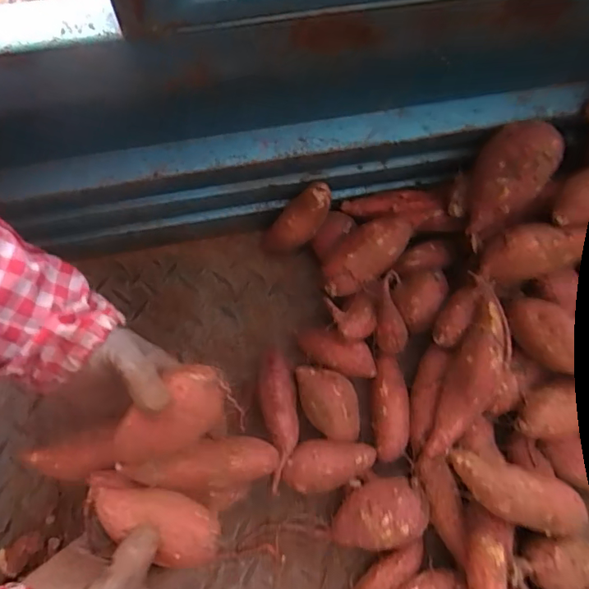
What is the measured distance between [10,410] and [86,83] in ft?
1.197

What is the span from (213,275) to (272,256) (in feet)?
0.238

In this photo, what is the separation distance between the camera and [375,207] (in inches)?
20.94

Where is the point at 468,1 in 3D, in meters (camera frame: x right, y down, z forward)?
(0.113, -0.191, 0.318)

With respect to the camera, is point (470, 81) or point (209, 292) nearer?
point (470, 81)

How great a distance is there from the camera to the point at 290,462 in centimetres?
46.1

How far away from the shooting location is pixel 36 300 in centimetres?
34.5

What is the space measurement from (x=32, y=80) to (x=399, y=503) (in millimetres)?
435

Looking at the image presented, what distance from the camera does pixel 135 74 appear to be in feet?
1.045

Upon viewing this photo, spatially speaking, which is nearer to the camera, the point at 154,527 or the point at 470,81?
the point at 154,527

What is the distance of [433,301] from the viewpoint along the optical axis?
49.9cm

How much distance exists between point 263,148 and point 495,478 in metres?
0.360

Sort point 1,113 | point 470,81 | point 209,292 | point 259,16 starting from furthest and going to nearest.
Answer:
1. point 209,292
2. point 470,81
3. point 1,113
4. point 259,16

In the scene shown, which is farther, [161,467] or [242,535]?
[242,535]

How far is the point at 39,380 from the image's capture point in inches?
14.23

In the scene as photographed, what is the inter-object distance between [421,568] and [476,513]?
0.071 metres

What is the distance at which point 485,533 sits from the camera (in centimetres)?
42.8

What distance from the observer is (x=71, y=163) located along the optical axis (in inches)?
17.37

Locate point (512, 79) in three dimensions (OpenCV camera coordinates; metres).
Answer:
(0.207, -0.205, 0.465)

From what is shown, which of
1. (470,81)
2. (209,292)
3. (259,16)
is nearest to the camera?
(259,16)

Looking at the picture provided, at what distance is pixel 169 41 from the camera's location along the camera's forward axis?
0.988 ft

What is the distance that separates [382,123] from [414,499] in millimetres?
348

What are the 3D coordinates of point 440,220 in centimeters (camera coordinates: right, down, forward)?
(15.3, -7.7, 51.2)
